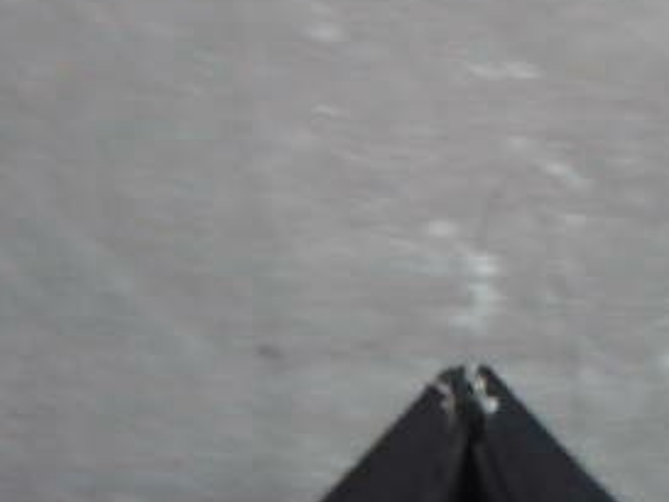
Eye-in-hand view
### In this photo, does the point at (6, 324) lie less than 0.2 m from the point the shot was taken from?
No.

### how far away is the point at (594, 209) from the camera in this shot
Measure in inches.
Around 15.8 in.

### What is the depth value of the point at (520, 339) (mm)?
337 mm.

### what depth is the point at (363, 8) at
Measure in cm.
Roughly 50.0 cm.

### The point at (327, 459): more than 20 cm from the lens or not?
Yes.

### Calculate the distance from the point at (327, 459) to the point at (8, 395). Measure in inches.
I get 3.1 in.

